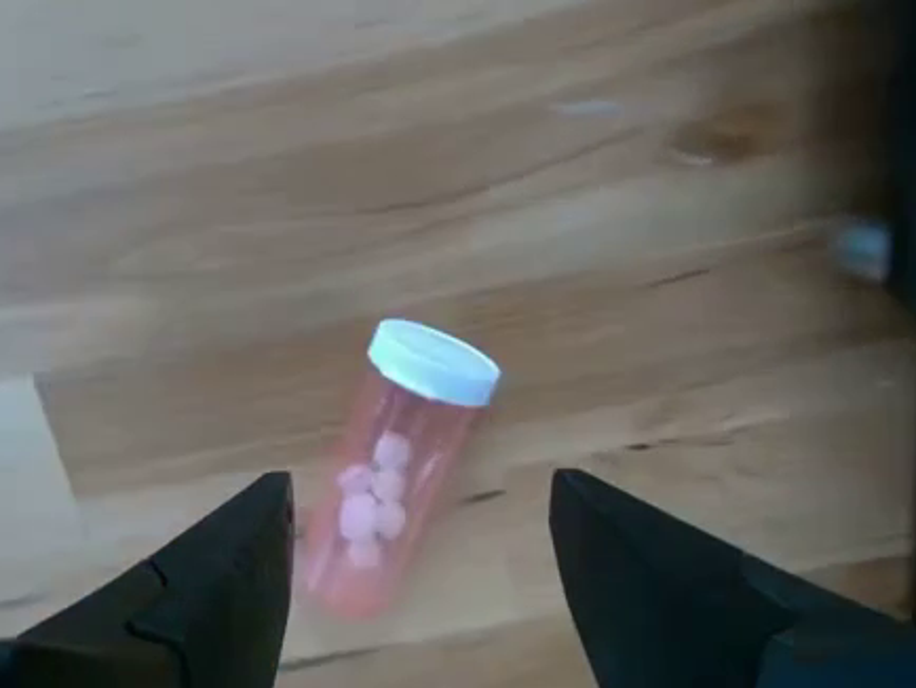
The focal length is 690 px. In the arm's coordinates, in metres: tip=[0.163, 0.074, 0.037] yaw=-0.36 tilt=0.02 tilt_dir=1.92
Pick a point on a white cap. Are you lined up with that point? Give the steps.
White cap: pixel (437, 359)
Spot straight below the gripper: (417, 388)
Gap right in the image: about 0.005 m
Gap up in the image: about 0.007 m
Image right, in the arm's axes = (cos(yaw), sin(yaw)) = (cos(-0.36), sin(-0.36)) = (0.936, -0.352)
Image up, in the arm's axes = (-sin(yaw), cos(yaw)) = (0.352, 0.936)
Move = gap right * image right + gap up * image up = 0.005 * (0.936, -0.352) + 0.007 * (0.352, 0.936) = (0.007, 0.005) m
Target = tip + move = (0.163, 0.074) + (0.007, 0.005) = (0.170, 0.079) m
Distance to move = sqrt(0.007^2 + 0.005^2) = 0.009 m
Lined up (within 0.02 m)? 0.009 < 0.02, so yes
